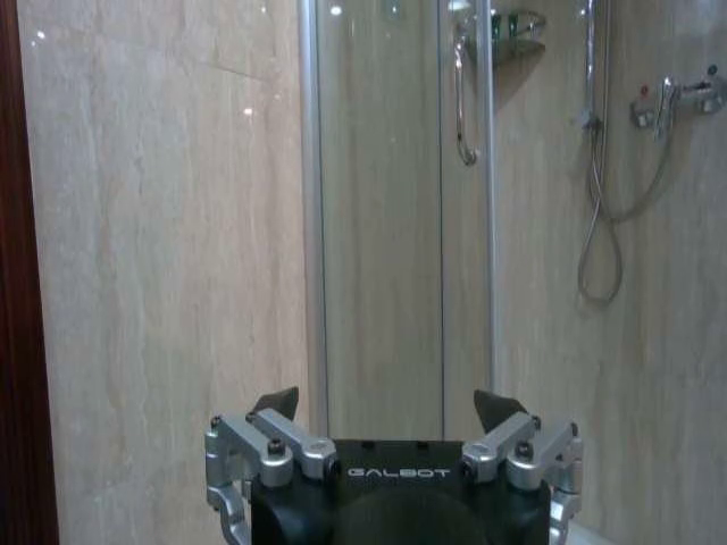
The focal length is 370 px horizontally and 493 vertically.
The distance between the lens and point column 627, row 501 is 113.0 cm.
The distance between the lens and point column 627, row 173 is 115.3 cm.
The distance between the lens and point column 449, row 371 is 66.0 cm.
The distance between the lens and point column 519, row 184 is 139.8 cm.
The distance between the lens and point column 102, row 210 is 65.0 cm.
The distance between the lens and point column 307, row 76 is 88.1 cm.
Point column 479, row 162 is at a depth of 62.8 cm.
